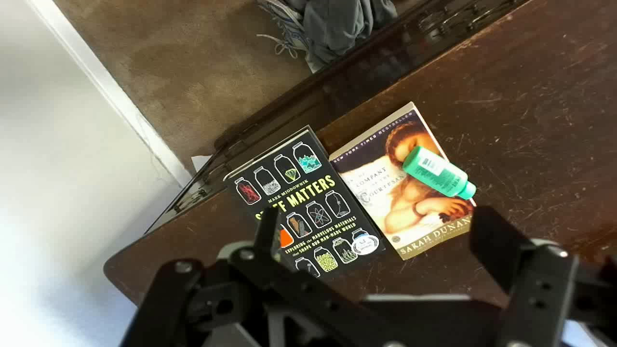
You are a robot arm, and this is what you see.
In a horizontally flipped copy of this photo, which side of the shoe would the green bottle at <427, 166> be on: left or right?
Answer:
Left
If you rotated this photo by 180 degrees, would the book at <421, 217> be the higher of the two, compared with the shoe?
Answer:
Yes
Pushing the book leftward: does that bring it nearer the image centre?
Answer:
Yes
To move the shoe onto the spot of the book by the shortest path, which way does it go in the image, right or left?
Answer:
Right
